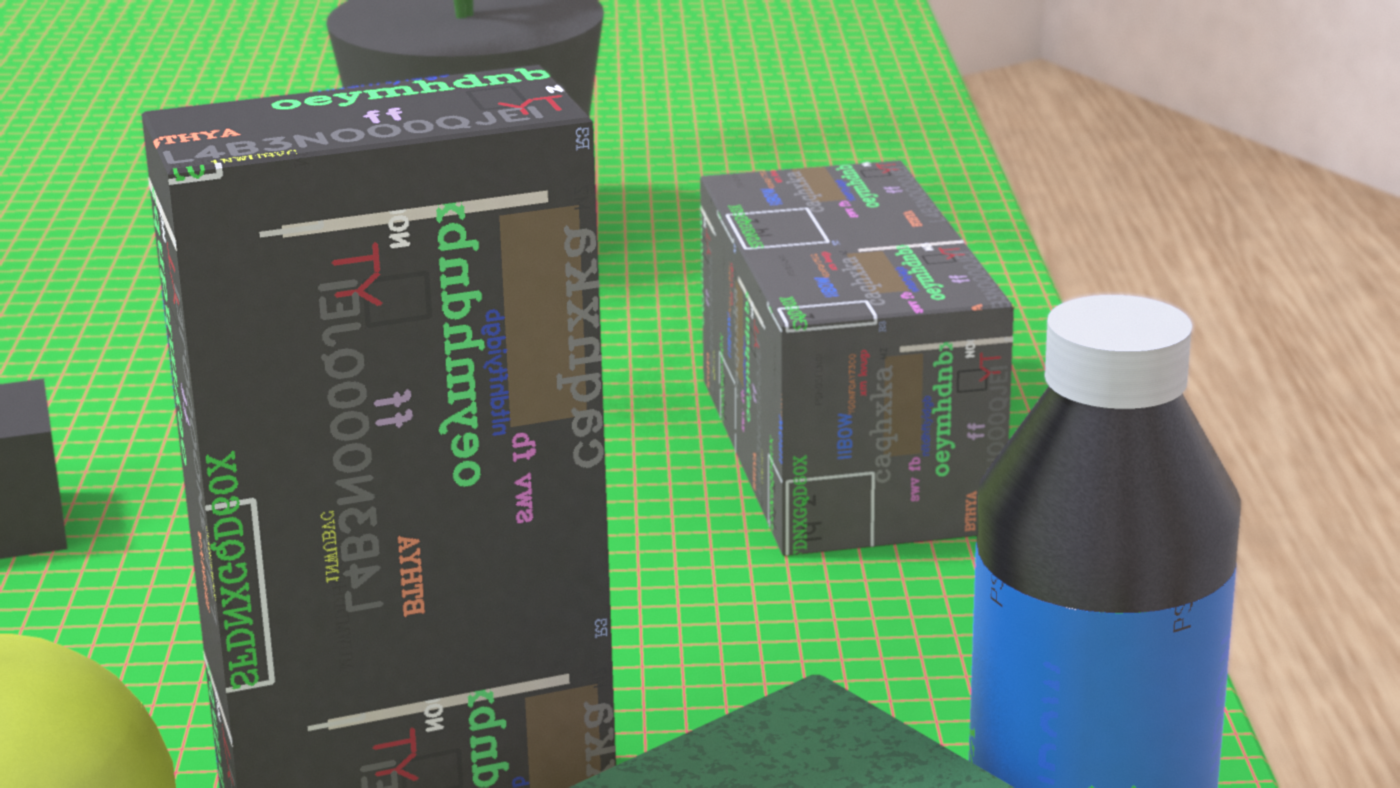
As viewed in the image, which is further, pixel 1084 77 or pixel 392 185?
pixel 1084 77

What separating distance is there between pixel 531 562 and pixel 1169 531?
13.9 centimetres

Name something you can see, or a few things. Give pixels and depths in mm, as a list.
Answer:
- box (852, 354): 686 mm

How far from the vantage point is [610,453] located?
772mm

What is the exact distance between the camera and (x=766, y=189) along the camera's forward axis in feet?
2.541

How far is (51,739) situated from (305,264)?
0.358ft

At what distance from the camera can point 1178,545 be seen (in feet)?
1.693

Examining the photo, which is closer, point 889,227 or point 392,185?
point 392,185

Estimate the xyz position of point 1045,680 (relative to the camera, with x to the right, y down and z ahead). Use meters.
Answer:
(0.074, 0.061, 0.532)

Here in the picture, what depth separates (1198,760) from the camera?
1.786 ft

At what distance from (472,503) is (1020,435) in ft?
0.391

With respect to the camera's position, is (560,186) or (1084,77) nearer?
(560,186)

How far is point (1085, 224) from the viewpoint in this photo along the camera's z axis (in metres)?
3.498

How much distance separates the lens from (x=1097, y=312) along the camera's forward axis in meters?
0.527

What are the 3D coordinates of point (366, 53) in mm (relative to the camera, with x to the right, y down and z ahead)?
(-115, -118, 860)

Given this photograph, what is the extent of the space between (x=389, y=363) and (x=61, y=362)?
1.174 feet

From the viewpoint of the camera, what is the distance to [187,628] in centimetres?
67.8

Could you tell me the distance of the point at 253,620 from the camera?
0.531 m
